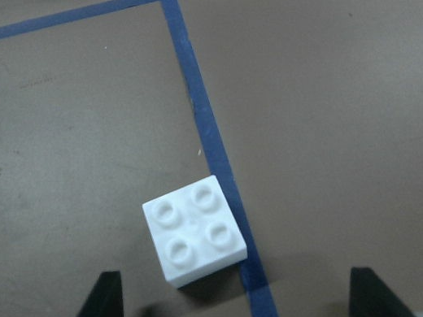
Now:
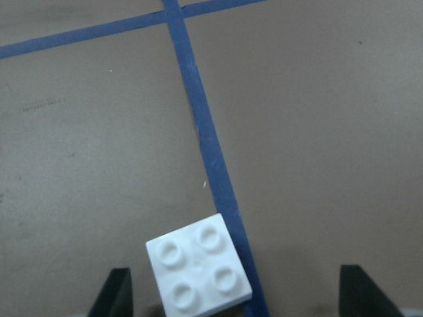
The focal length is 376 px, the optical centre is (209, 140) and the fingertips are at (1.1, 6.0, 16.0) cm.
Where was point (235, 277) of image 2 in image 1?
[230, 234]
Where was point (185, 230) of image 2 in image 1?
[180, 191]
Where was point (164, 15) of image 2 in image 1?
out of view
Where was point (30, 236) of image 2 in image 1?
[29, 206]
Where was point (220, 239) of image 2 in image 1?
[214, 198]
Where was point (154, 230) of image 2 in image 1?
[151, 196]
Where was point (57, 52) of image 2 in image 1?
[52, 31]
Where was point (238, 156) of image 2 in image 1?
[232, 125]
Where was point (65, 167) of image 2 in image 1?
[62, 140]
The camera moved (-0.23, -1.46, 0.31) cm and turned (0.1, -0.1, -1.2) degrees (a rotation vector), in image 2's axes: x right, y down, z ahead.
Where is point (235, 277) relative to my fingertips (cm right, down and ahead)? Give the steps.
In image 1: (230, 234)
Lens distortion: small
Without the rotation = (230, 234) rotated by (-0.1, 0.1, 1.2) degrees = (229, 235)
Parallax in y = 235 - 277 = -42 px
Pixels from centre = 235 - 140 = 95 px
Depth = (focal length * move down - pixels from centre * move ahead) / parallax = (376 * (-1.46) - 95 * 0.31) / (-42) = (-548.96 - 29.45) / (-42) = -578.41 / (-42) = 13.8 cm
Right of the camera = (x - centre x) * depth / focal length = (235 - 209) * 13.8 / 376 = 1.0 cm
Down from the camera = (y - centre y) * depth / focal length = (277 - 140) * 13.8 / 376 = 5.0 cm
From the fingertips = (right, down, depth) - fingertips = (1.0, 5.0, 13.8) - (1.1, 6.0, 16.0) = (-0.1, -1.0, -2.2) cm
Is that point where the fingertips would close? maybe
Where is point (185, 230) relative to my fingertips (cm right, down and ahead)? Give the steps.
In image 1: (180, 191)
Lens distortion: small
Without the rotation = (180, 191) rotated by (-0.1, 0.1, 1.2) degrees = (180, 191)
Parallax in y = 191 - 230 = -39 px
Pixels from centre = 191 - 140 = 51 px
Depth = (focal length * move down - pixels from centre * move ahead) / parallax = (376 * (-1.46) - 51 * 0.31) / (-39) = (-548.96 - 15.81) / (-39) = -564.77 / (-39) = 14.5 cm
Right of the camera = (x - centre x) * depth / focal length = (185 - 209) * 14.5 / 376 = -0.9 cm
Down from the camera = (y - centre y) * depth / focal length = (230 - 140) * 14.5 / 376 = 3.5 cm
From the fingertips = (right, down, depth) - fingertips = (-0.9, 3.5, 14.5) - (1.1, 6.0, 16.0) = (-2.0, -2.5, -1.5) cm
Is that point where the fingertips would close? no
